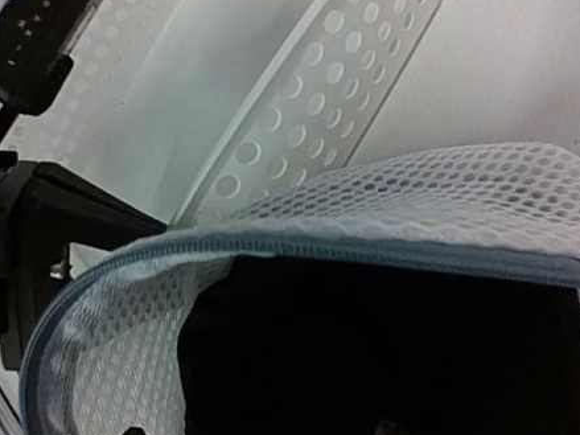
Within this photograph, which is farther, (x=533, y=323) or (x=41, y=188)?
(x=533, y=323)

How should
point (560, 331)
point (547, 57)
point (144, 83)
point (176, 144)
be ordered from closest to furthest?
point (560, 331) < point (547, 57) < point (176, 144) < point (144, 83)

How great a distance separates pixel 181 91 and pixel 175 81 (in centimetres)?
1.3

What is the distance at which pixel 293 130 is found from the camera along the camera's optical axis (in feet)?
0.568

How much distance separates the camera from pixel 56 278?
135 millimetres

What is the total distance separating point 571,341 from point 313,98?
5.56 inches

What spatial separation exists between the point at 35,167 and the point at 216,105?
141 mm

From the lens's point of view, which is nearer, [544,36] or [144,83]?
[544,36]

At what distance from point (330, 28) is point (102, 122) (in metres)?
0.224

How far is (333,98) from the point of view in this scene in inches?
7.12

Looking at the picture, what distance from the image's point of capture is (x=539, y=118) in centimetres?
18.0

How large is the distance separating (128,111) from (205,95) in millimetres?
76

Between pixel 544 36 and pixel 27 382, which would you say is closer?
pixel 27 382

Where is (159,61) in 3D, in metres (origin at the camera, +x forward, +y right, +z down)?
(0.310, -0.095, -0.115)

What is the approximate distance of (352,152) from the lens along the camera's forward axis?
217mm

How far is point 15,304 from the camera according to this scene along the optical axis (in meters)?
0.127

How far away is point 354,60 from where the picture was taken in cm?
17.8

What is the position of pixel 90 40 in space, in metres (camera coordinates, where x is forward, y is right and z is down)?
(0.274, -0.135, -0.122)

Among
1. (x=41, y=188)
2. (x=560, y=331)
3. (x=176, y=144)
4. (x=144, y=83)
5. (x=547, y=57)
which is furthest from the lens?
(x=144, y=83)

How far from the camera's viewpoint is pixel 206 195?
0.156 meters

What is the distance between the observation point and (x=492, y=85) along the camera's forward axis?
0.633ft

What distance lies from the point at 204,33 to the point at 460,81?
17.7 centimetres

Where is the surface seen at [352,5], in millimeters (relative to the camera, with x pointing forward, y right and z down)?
(159, 24, -80)
